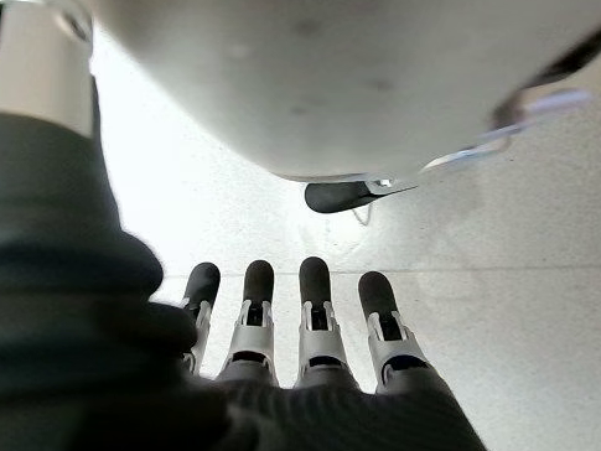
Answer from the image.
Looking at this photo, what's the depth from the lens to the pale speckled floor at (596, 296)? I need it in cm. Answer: about 69.3 cm
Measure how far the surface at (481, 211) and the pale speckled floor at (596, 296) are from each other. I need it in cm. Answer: about 22.2 cm
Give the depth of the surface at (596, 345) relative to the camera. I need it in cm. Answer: about 69.6 cm
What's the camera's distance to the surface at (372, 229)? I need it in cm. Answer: about 68.5 cm
